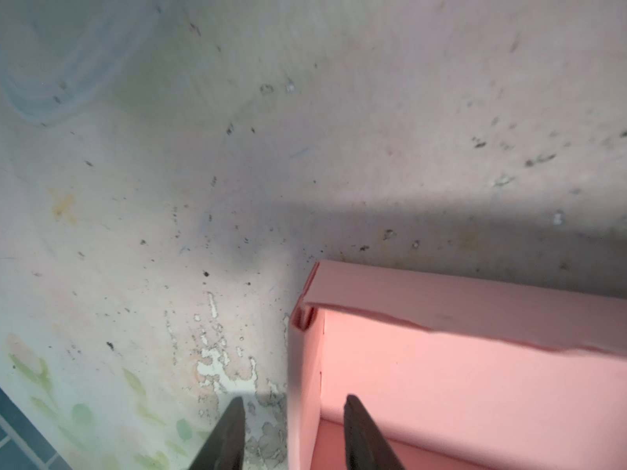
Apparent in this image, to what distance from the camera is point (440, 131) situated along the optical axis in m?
0.095

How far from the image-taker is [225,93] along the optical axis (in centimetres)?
10.7

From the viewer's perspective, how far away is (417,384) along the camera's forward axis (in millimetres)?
127

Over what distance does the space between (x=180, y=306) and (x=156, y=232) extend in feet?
0.144

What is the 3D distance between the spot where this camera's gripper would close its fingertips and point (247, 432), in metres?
0.120

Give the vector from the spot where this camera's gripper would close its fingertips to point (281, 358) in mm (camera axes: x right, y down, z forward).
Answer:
(-10, 8, 55)

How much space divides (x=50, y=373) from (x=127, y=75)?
0.917 ft

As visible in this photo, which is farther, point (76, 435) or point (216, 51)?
point (76, 435)

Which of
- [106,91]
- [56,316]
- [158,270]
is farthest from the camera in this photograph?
[56,316]

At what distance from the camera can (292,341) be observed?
0.080 metres

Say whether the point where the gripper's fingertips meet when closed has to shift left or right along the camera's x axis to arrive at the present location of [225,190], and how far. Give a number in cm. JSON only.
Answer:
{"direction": "left", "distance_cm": 3.2}

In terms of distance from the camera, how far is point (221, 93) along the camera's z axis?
0.352 feet

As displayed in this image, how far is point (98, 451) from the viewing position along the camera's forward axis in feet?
0.847

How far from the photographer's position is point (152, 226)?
0.137m

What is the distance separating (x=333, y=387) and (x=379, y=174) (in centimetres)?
10.6

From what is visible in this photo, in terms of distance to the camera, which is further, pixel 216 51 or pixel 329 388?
pixel 329 388

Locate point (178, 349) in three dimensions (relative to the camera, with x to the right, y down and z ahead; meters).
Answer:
(-0.091, 0.071, 0.165)

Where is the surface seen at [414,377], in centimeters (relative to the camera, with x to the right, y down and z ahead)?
(4.8, 6.4, 12.6)

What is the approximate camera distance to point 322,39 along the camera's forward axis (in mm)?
94

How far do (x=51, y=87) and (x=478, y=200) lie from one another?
0.196 meters

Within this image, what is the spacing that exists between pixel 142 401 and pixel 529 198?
27.5 centimetres

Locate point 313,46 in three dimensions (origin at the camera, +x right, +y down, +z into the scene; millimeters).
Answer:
(-1, -60, 95)

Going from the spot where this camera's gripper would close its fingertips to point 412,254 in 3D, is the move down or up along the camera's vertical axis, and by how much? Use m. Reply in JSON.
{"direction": "up", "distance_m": 0.050}

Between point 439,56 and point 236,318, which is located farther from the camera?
point 236,318

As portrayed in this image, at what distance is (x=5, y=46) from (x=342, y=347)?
0.214 meters

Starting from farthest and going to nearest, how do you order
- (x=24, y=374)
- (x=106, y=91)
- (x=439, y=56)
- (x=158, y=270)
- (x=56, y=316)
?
(x=24, y=374) → (x=56, y=316) → (x=158, y=270) → (x=106, y=91) → (x=439, y=56)

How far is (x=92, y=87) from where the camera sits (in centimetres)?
12.0
